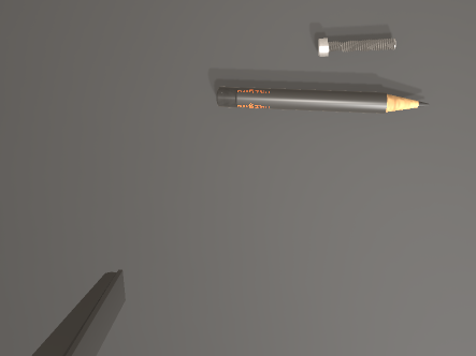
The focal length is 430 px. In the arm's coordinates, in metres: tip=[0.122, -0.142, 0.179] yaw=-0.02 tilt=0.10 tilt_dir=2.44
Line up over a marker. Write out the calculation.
Marker: pixel (313, 100)
Where the gripper would land: (317, 115)
Gap right in the image ≈ -0.003 m
Gap up in the image ≈ 0.014 m
Image right, in the arm's axes = (cos(yaw), sin(yaw)) = (cos(-0.02), sin(-0.02)) = (1.000, -0.020)
Image up, in the arm's axes = (-sin(yaw), cos(yaw)) = (0.020, 1.000)
Move = gap right × image right + gap up × image up = -0.003 × (1.000, -0.020) + 0.014 × (0.020, 1.000) = (-0.003, 0.014) m
Goal = tip + move = (0.122, -0.142) + (-0.003, 0.014) = (0.119, -0.128) m
Distance to move = √((-0.003)² + 0.014²) = 0.014 m
Lined up before the move (within 0.02 m)? 0.014 < 0.02, so yes
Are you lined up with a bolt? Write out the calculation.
Bolt: pixel (355, 45)
Where the gripper would land: (317, 115)
Gap right in the image ≈ 0.023 m
Gap up in the image ≈ 0.051 m
Image right, in the arm's axes = (cos(yaw), sin(yaw)) = (cos(-0.02), sin(-0.02)) = (1.000, -0.020)
Image up, in the arm's axes = (-sin(yaw), cos(yaw)) = (0.020, 1.000)
Move = gap right × image right + gap up × image up = 0.023 × (1.000, -0.020) + 0.051 × (0.020, 1.000) = (0.024, 0.051) m
Goal = tip + move = (0.122, -0.142) + (0.024, 0.051) = (0.146, -0.091) m
Distance to move = √(0.024² + 0.051²) = 0.056 m
Lined up (within 0.02 m)? 0.056 ≥ 0.02, so no
